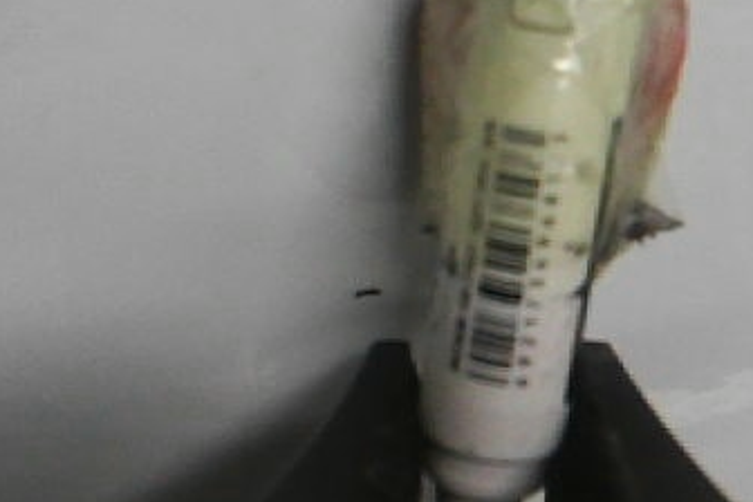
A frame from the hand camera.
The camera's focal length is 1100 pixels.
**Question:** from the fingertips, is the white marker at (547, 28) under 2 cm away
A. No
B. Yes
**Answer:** A.

